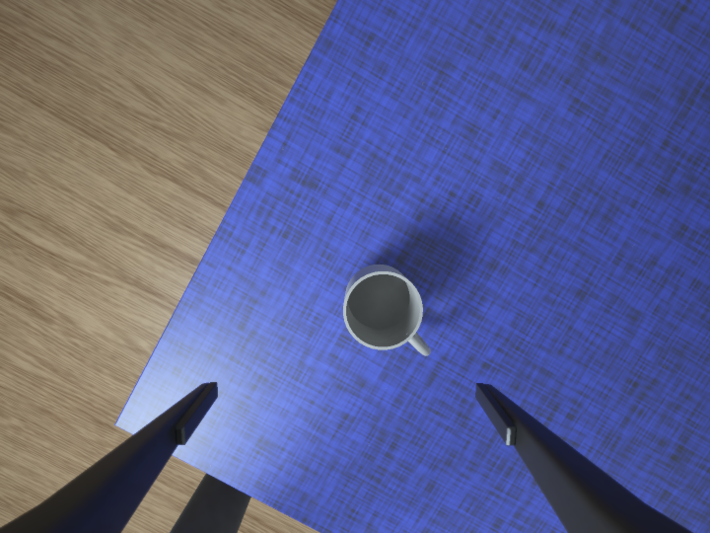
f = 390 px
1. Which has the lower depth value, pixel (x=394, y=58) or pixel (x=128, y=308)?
Pixel (x=394, y=58).
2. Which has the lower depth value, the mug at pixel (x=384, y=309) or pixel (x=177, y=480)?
The mug at pixel (x=384, y=309).
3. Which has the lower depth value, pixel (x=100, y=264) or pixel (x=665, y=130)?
Pixel (x=665, y=130).
